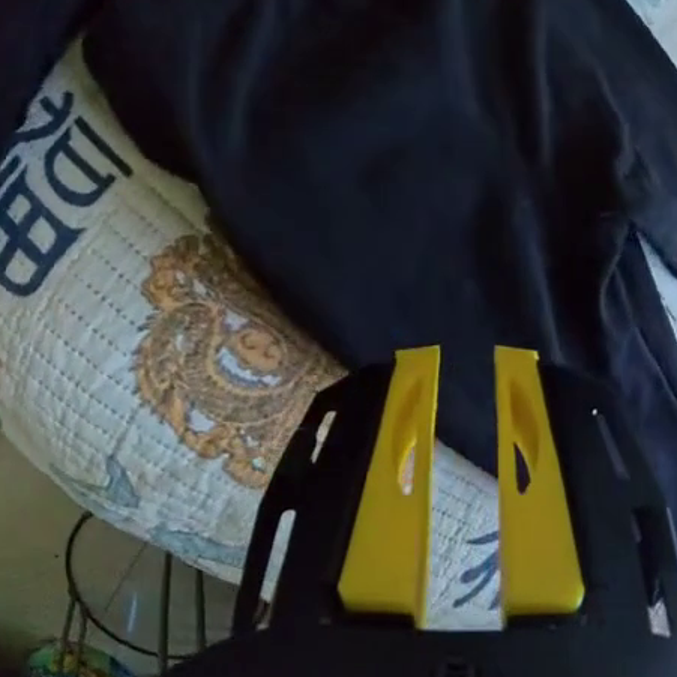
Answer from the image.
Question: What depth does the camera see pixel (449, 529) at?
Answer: 242 millimeters

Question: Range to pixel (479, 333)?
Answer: 229 millimeters

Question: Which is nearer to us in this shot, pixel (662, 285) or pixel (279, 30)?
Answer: Pixel (279, 30)

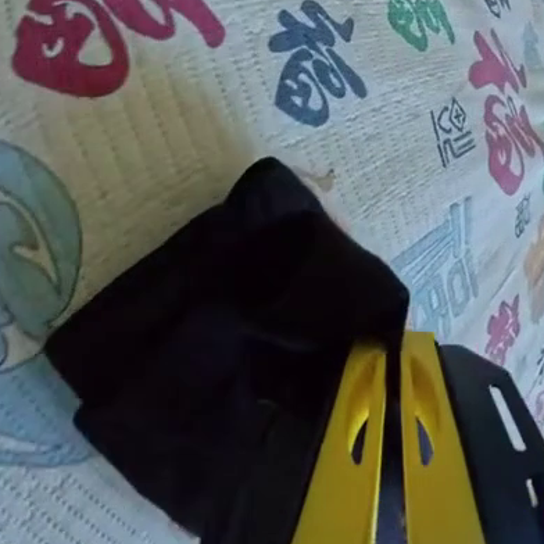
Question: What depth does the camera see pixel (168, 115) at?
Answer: 189 millimeters

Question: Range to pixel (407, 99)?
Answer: 278 millimeters

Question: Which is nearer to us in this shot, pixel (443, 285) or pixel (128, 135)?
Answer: Pixel (128, 135)

